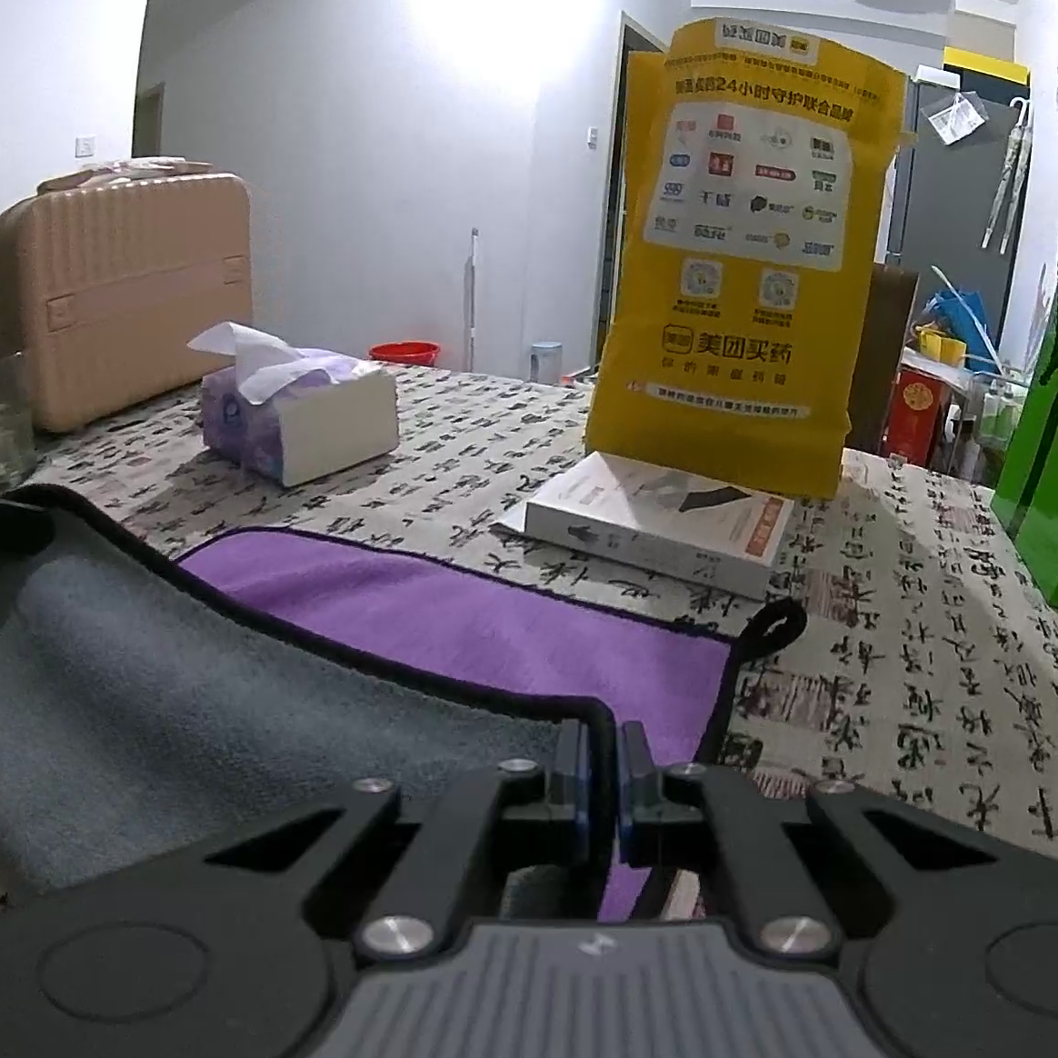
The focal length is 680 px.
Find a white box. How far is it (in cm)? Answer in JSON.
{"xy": [625, 510], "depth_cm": 35.9}
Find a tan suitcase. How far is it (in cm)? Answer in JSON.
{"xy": [90, 280], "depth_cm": 44.2}
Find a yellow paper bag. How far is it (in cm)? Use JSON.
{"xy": [757, 170], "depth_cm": 32.9}
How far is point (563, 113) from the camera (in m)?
2.530
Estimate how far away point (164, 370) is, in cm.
56.9
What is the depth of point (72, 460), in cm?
44.3
